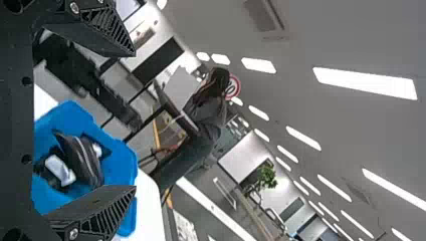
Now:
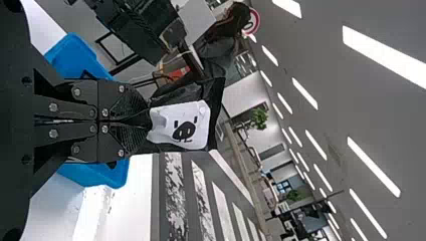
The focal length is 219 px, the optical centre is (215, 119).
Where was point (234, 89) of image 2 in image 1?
[234, 154]
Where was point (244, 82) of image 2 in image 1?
[242, 144]
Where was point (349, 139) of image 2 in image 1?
[364, 170]
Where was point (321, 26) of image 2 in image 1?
[295, 75]
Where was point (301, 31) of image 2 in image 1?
[280, 84]
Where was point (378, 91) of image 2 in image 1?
[370, 115]
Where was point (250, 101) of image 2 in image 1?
[253, 162]
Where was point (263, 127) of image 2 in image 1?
[274, 183]
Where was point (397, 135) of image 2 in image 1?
[409, 152]
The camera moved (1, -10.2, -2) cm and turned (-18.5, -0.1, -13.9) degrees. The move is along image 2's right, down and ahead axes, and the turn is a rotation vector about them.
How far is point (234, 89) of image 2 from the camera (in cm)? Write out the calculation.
Match in image 1: (234, 154)
Lens distortion: small
Corrected for the turn = (234, 154) rotated by (18.5, 0.1, 13.9) degrees = (234, 87)
Parallax in y = 87 - 89 = -2 px, too small to triangulate
Estimated depth ≈ 777.4 cm
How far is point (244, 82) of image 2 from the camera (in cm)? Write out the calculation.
Match in image 1: (242, 144)
Lens distortion: small
Corrected for the turn = (242, 144) rotated by (18.5, 0.1, 13.9) degrees = (244, 79)
Parallax in y = 79 - 82 = -3 px, too small to triangulate
Estimated depth ≈ 775.0 cm
